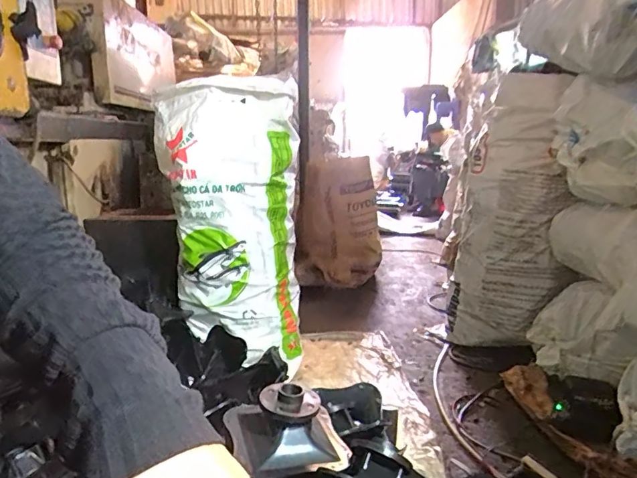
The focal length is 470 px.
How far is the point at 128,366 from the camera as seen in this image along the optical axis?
0.840 ft

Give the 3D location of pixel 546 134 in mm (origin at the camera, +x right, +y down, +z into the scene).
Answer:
(641, -295, 1332)

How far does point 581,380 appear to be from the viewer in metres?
1.17

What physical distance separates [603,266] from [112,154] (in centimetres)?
187.1

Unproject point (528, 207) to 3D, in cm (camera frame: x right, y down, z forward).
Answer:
(65.4, -9.9, 147.1)

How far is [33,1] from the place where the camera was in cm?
129.8

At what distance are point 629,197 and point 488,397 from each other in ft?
2.12

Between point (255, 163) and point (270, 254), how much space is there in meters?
0.27

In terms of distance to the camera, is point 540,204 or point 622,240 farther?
point 540,204

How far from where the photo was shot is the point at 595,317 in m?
1.18

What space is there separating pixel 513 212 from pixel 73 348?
1.43 meters

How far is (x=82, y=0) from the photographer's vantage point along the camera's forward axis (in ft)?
6.97

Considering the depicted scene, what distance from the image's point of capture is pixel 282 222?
1.43 metres

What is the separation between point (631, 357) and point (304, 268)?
137.2cm

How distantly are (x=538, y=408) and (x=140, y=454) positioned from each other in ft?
4.12

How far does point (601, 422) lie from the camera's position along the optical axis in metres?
1.05

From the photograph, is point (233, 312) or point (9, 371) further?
point (233, 312)

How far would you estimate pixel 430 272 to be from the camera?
258.0 centimetres

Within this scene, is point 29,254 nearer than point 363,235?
Yes

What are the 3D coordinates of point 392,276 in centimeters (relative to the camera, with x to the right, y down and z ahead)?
(39.9, 20.4, 255.2)

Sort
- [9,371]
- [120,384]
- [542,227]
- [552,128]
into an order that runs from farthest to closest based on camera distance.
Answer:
[542,227] > [552,128] > [9,371] > [120,384]

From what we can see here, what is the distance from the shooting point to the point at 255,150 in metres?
1.34

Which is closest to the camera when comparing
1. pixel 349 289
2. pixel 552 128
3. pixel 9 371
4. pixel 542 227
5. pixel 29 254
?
pixel 29 254
